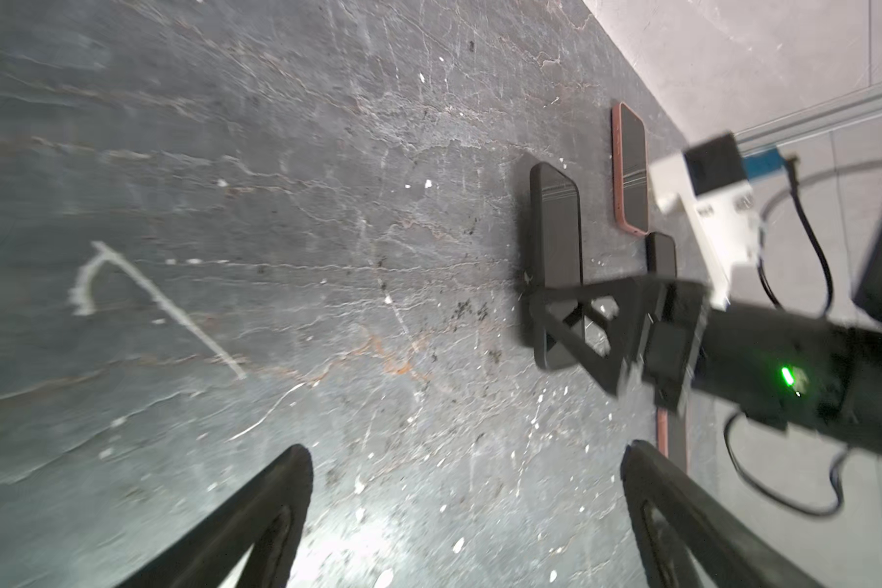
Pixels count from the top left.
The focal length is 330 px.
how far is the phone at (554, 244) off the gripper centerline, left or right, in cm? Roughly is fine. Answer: Right 7 cm.
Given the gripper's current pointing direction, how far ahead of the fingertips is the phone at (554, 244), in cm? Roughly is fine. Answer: About 19 cm.
